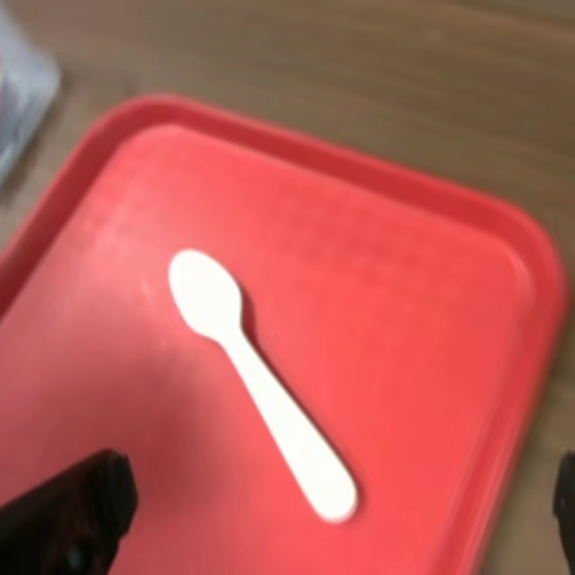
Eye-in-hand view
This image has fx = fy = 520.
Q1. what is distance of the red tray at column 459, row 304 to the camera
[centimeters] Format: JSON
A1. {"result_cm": 27.4}

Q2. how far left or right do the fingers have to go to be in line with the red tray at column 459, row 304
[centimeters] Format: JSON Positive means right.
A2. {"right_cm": 6.1}

